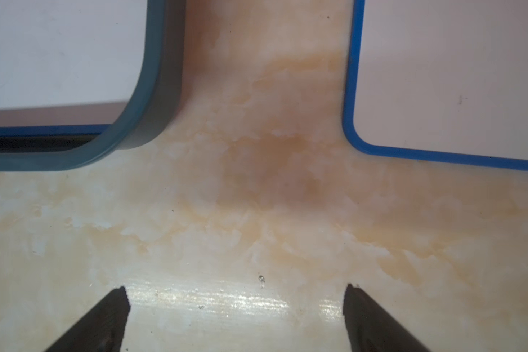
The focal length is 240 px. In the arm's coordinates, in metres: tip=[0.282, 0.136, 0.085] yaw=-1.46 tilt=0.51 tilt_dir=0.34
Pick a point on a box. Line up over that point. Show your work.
Box: at (155, 69)
Going straight down, the gripper lands at: (245, 250)
Offset right in the image ≈ -0.033 m
Offset up in the image ≈ 0.090 m
Image right, in the arm's axes = (cos(yaw), sin(yaw)) = (cos(-1.46), sin(-1.46)) = (0.111, -0.994)
Image up, in the arm's axes = (-sin(yaw), cos(yaw)) = (0.994, 0.111)
Move = offset right × image right + offset up × image up = -0.033 × (0.111, -0.994) + 0.090 × (0.994, 0.111) = (0.086, 0.043) m
Goal = tip + move = (0.282, 0.136) + (0.086, 0.043) = (0.368, 0.179) m
Distance to move = √(0.086² + 0.043²) = 0.096 m
Already lined up (within 0.02 m)? 0.096 ≥ 0.02, so no
